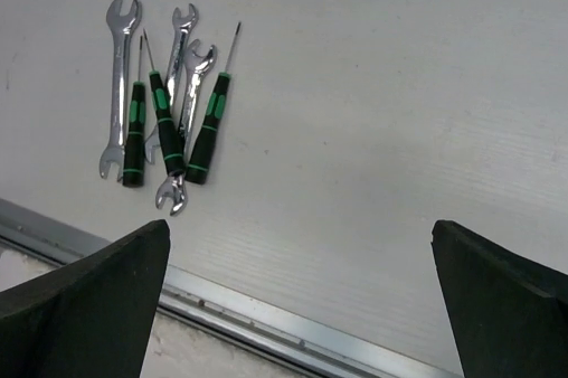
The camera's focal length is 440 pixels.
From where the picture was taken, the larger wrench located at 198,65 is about 39 cm away.
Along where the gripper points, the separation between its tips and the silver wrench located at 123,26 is 30 cm.
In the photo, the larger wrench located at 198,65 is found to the left of the gripper.
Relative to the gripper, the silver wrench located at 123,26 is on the left.
